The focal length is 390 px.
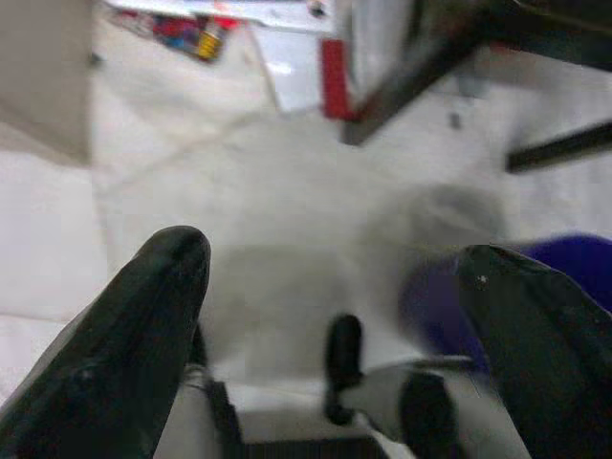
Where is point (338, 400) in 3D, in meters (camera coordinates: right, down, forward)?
(0.050, 0.281, 0.642)

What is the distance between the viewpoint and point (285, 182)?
2.289ft

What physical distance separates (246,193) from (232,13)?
299 millimetres

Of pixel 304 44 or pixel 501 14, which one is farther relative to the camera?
pixel 304 44

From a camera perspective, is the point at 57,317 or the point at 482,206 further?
the point at 482,206

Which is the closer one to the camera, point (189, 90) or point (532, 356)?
point (532, 356)

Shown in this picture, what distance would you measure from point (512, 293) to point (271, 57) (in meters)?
0.680

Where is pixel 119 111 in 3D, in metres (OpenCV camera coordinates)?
(-0.318, -0.199, 0.649)

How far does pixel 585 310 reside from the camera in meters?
0.069

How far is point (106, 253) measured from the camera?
637 mm

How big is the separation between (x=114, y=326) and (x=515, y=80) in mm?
943

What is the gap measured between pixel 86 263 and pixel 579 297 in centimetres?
69.5

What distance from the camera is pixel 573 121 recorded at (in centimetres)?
83.2

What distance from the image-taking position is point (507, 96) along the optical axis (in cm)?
80.7

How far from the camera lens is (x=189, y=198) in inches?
26.20

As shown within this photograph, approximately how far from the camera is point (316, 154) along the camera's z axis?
2.329 feet

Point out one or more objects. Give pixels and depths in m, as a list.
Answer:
- pale tiled floor (288, 211): 0.698 m

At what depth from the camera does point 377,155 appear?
2.415 ft
